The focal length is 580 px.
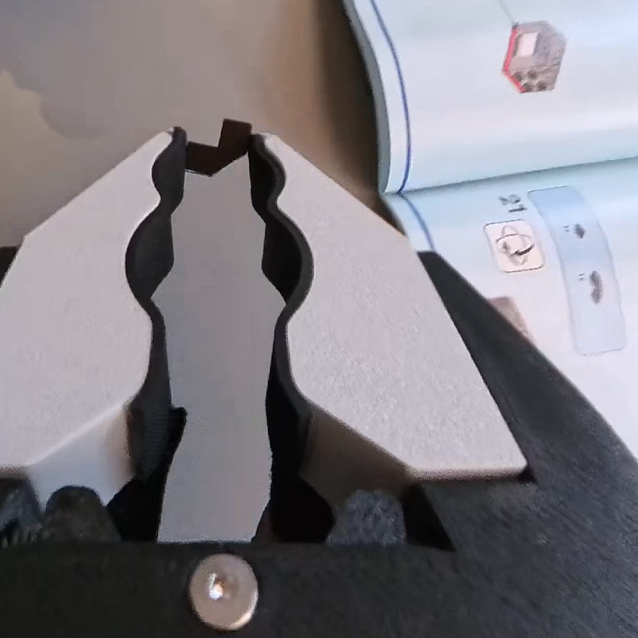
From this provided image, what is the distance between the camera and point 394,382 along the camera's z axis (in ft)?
0.264

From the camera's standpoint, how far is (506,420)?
0.079 meters

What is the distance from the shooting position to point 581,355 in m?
0.205

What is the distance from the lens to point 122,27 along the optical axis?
7.20 inches

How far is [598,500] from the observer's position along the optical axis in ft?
0.242

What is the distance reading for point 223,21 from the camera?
0.192 meters

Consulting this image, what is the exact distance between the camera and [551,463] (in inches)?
2.99
